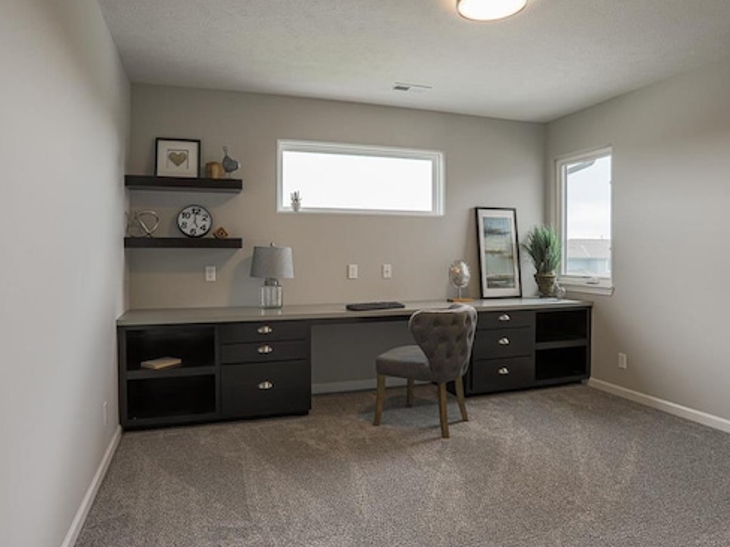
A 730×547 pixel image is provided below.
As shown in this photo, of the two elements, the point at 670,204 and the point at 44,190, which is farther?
the point at 670,204

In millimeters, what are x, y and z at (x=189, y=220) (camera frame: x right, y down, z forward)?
(-1404, -425, 3887)

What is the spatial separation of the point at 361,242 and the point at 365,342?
2.94 ft

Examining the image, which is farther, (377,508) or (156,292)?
(156,292)

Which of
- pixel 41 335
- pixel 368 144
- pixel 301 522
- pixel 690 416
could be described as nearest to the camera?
pixel 41 335

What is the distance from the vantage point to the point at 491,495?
97.0 inches

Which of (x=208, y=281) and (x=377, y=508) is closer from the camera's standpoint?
(x=377, y=508)

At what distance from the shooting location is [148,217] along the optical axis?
3791mm

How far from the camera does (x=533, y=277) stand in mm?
5012

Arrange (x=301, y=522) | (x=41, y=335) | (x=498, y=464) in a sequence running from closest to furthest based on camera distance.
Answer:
(x=41, y=335) → (x=301, y=522) → (x=498, y=464)

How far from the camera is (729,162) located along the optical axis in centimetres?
332

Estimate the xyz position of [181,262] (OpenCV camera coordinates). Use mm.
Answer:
(-1470, -92, 3907)

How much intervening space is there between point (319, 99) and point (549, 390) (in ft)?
10.6

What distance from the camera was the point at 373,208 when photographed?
14.8 ft

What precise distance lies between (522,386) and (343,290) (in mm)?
1755

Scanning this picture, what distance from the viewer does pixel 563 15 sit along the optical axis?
275 cm

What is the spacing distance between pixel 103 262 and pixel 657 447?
3.48 m

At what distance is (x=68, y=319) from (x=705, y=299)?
3.91 metres

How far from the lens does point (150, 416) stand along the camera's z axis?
332cm

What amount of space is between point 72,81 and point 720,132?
3.88m

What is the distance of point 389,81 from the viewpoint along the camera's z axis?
380 centimetres

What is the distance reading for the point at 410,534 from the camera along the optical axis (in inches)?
83.4

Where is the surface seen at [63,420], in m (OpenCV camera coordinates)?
(-1.17, 0.57, 1.89)
